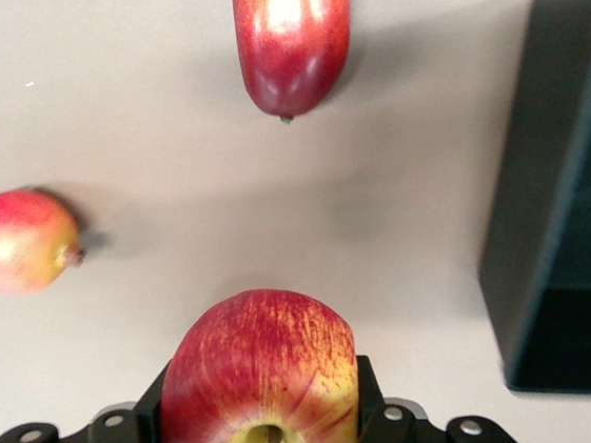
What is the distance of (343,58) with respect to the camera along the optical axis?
234 mm

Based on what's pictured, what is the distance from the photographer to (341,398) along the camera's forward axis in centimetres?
12.1

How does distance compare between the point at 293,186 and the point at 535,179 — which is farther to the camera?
the point at 293,186

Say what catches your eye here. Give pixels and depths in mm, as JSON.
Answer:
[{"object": "apple", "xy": [259, 381], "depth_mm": 119}]

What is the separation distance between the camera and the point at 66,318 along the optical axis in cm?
41.3

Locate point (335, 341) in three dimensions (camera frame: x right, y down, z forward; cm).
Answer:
(1.3, 3.9, 13.3)

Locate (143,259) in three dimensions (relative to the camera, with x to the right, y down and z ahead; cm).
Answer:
(-13.6, 3.4, 36.4)

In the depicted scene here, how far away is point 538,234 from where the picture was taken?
0.21m

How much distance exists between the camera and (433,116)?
0.912ft

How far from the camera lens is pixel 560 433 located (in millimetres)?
436

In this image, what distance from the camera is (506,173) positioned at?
27.4cm

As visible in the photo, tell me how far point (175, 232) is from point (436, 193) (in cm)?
21.3

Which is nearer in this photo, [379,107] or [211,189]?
[379,107]

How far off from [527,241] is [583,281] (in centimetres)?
15.2

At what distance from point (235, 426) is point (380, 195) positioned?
0.22 meters

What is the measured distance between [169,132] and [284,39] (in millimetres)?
128

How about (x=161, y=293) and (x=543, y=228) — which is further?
(x=161, y=293)

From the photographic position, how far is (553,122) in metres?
0.20
